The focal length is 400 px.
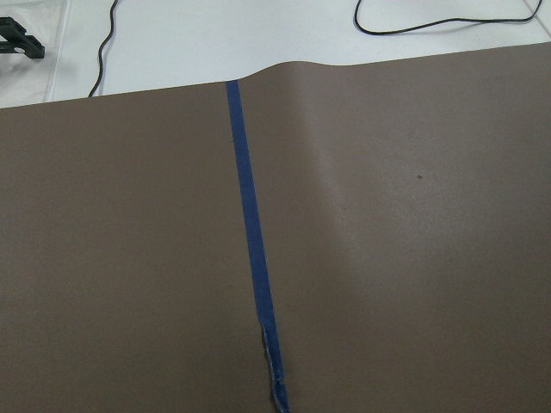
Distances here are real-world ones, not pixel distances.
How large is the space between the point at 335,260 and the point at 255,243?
0.05 m

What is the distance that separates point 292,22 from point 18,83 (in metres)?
0.35

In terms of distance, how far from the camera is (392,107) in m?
0.32

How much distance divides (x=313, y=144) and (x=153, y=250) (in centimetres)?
13.7

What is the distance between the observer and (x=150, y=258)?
0.850ft

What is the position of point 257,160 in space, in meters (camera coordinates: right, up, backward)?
(-0.013, 0.036, -0.294)

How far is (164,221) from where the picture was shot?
0.27 metres

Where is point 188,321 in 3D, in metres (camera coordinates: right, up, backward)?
(-0.052, -0.067, -0.239)

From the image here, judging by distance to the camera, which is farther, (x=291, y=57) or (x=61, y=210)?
(x=291, y=57)

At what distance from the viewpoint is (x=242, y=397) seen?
0.22 meters

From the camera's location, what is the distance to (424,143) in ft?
0.98

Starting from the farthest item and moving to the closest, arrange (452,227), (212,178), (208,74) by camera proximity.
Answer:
(208,74) > (212,178) > (452,227)

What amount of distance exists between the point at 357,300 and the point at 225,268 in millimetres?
84

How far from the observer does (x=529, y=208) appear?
0.27m

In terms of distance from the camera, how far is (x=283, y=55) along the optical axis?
0.50 meters

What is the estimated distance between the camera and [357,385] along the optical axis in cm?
22.0

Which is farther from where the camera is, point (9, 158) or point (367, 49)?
point (367, 49)

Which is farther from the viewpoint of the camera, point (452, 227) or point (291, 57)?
point (291, 57)

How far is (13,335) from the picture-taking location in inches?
9.34

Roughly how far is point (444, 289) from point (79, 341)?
0.22 meters

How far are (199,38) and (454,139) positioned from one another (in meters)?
0.36

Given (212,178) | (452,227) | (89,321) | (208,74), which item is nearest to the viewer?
(89,321)

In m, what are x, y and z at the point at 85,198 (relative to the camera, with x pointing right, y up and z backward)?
(-0.134, 0.007, -0.281)
